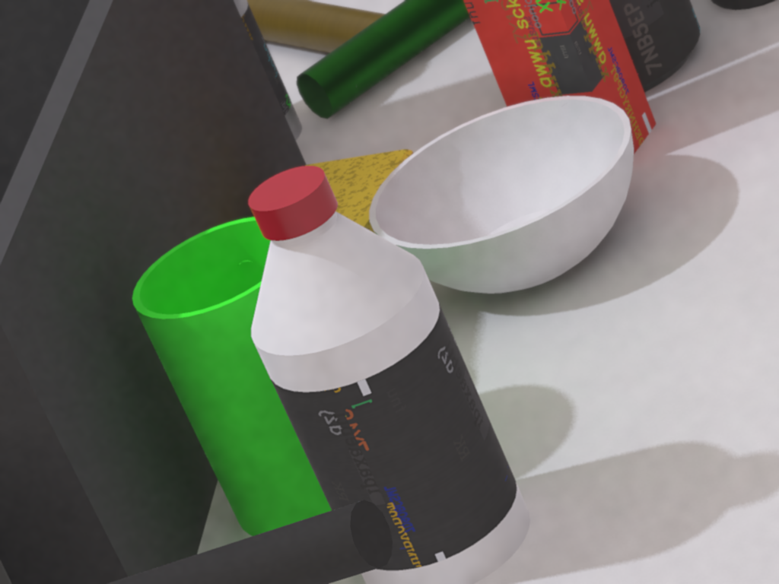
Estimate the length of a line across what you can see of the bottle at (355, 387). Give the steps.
Actual size ≈ 6.8 cm
Edges: (288, 417), (455, 343)
Apparent size = √((455 - 288)² + (417 - 343)²) = 183 px
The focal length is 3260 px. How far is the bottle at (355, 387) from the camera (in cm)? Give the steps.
Depth = focal length · actual size / apparent size = 3260 · 6.8 / 183 = 121.1 cm
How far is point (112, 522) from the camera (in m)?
1.248
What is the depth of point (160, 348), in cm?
128.0
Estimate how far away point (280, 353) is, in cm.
118.9
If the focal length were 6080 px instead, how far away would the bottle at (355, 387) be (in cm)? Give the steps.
Depth = focal length · actual size / apparent size = 6080 · 6.8 / 183 = 225.9 cm
